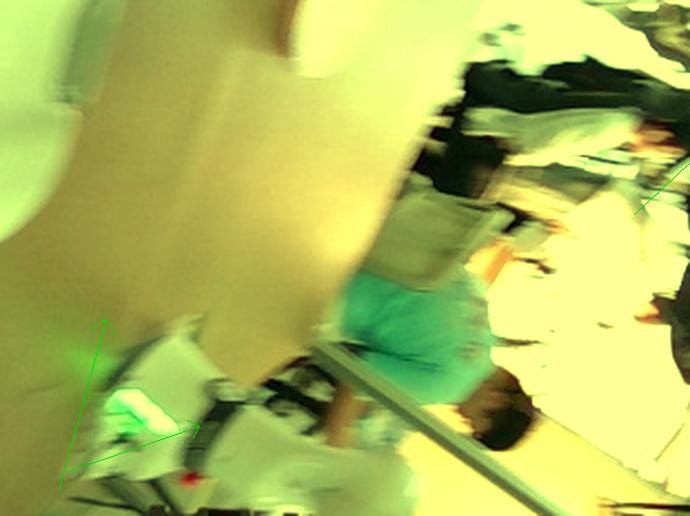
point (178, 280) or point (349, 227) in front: Point (178, 280).
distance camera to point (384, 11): 1164mm.
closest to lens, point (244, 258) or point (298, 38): Point (298, 38).
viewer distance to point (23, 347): 833mm.
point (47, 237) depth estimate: 772mm.
